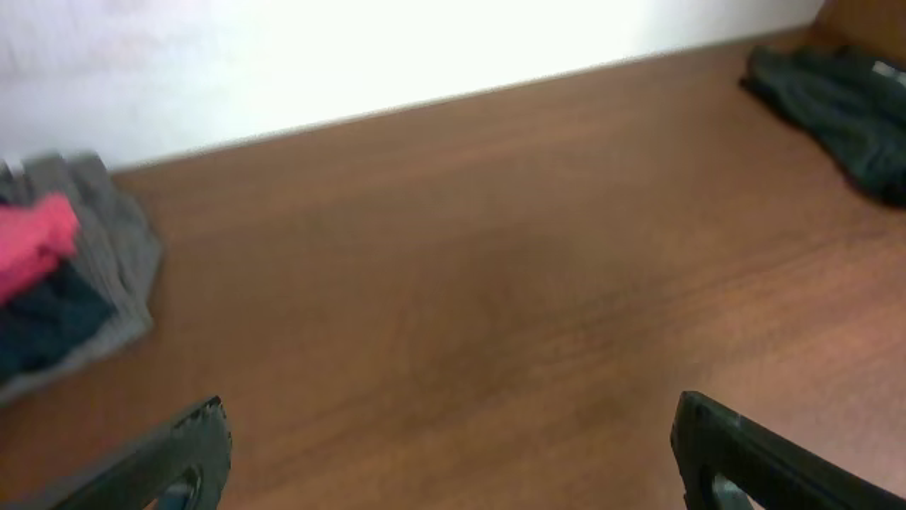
1. I want to know how far the lettered red cloth located at (38,227) is from the camera.
364mm
2. Where is the lettered red cloth located at (38,227) left-right relative to the gripper fingers, and how far?
Left 332mm
